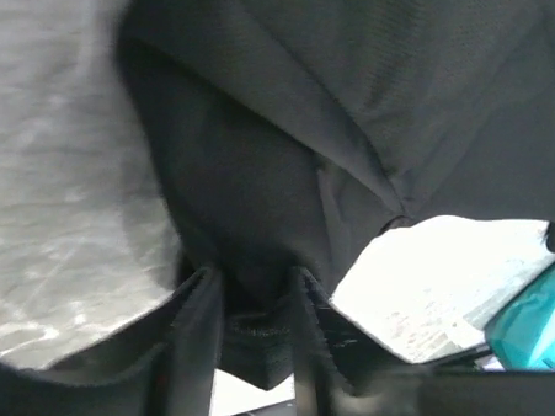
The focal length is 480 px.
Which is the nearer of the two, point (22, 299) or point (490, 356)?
point (22, 299)

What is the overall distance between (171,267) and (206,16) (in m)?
0.112

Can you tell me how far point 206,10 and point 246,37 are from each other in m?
0.011

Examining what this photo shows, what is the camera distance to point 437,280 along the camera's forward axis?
373 mm

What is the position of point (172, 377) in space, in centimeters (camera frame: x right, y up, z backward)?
(-1.7, -2.8, -7.9)

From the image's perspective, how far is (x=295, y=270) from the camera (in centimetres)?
13.9

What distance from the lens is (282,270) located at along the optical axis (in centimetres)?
15.7

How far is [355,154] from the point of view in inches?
6.39

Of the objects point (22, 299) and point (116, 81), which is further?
point (22, 299)

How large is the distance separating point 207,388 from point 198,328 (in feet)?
0.078

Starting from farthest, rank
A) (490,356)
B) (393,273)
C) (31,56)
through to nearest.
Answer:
(490,356) > (393,273) > (31,56)

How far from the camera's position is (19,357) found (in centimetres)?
18.3

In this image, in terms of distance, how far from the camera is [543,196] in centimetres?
31.0

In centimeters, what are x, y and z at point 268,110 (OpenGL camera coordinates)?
(-0.2, 2.7, -13.3)

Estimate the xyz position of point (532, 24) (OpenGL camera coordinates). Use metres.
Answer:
(0.086, 0.062, -0.162)

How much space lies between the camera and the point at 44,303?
170 millimetres

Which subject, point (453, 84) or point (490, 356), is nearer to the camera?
point (453, 84)

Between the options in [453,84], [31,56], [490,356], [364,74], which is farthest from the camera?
[490,356]

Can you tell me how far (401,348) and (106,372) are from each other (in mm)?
430

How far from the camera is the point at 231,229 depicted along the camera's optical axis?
0.149m

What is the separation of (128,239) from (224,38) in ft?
0.286

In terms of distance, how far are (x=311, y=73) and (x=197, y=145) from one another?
0.124ft

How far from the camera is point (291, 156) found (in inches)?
5.85
